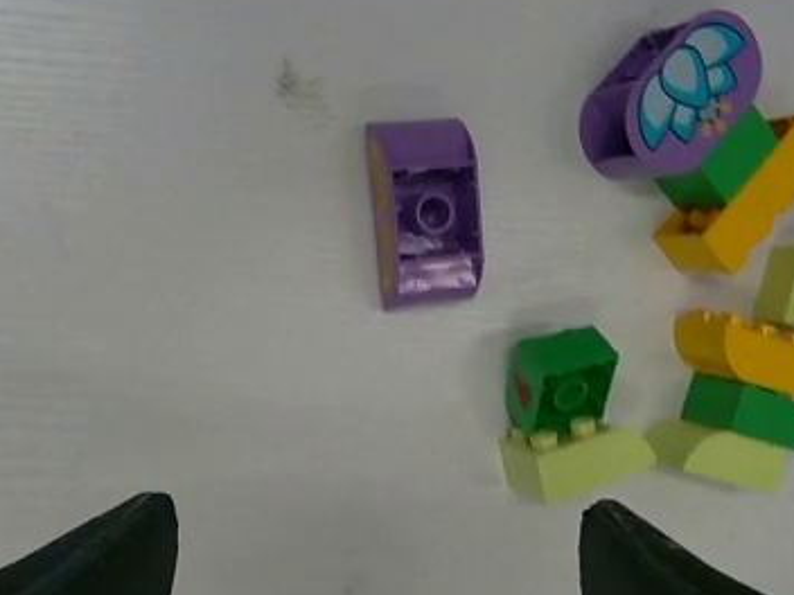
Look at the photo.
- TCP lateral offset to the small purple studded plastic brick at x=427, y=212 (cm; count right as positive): +1.3
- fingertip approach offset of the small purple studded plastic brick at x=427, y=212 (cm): 15.6
